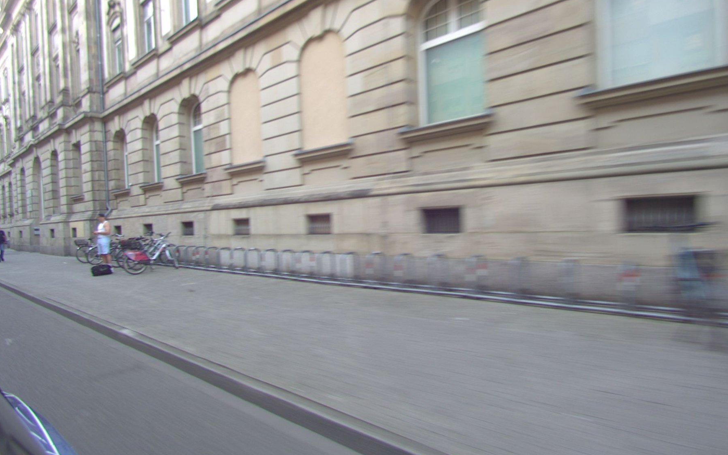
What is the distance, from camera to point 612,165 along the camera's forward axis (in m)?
5.86

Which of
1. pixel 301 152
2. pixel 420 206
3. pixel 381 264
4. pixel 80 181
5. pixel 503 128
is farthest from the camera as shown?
pixel 80 181

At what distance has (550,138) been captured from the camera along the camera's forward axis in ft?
21.6

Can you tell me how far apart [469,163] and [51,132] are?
24.3m

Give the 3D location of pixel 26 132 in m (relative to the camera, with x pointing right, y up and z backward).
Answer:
(-22.41, 6.12, -27.00)

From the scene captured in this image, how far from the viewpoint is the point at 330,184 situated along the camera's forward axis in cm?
979

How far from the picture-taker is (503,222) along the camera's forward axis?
6.83 meters

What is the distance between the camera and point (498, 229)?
6.88 meters

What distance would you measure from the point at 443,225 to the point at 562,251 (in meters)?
2.28

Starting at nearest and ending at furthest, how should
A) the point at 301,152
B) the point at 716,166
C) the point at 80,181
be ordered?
the point at 716,166
the point at 301,152
the point at 80,181

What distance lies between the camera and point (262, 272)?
10042 millimetres

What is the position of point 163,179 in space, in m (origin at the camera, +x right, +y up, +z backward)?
(-7.83, 1.84, -15.86)

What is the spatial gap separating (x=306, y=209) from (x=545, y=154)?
559 centimetres

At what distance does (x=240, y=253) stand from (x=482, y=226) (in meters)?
7.56

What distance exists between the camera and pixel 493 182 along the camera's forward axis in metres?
6.92

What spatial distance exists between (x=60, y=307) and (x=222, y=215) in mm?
5374

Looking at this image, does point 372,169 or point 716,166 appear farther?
point 372,169

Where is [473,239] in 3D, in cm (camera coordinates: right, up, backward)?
(194, -21, -718)

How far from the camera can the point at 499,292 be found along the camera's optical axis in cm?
666

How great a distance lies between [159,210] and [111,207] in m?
5.66

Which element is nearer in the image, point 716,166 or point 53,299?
point 716,166

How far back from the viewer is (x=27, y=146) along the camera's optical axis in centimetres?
2686
